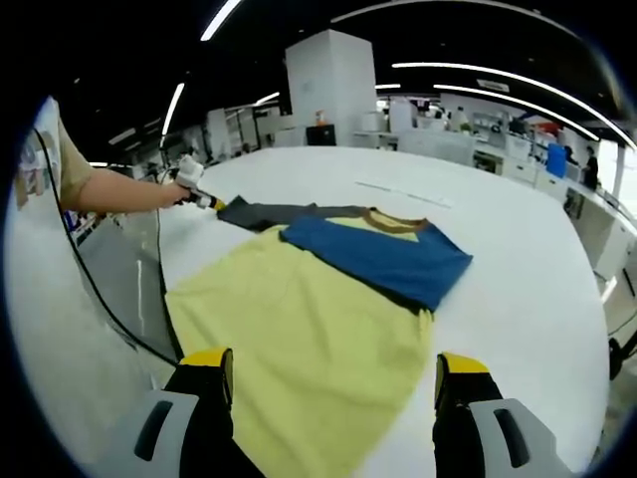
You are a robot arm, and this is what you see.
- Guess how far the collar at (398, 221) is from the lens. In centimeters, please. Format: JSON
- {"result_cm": 38.3}
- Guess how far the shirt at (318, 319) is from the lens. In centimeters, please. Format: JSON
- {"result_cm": 22.8}
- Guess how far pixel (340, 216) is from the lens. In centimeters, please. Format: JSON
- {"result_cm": 42.0}
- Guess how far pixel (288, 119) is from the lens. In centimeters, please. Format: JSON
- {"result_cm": 306.7}
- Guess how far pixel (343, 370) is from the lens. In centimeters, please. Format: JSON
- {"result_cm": 17.5}
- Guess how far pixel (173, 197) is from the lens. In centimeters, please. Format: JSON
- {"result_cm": 42.0}
